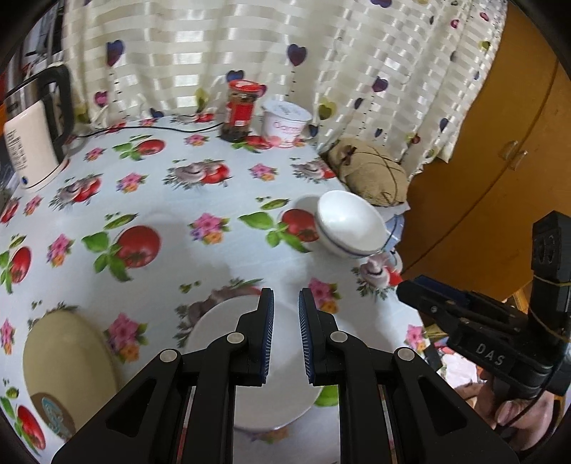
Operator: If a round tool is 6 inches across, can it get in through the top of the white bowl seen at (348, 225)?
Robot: No
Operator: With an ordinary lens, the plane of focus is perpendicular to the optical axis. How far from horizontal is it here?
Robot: 42 degrees
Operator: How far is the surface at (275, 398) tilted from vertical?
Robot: 81 degrees
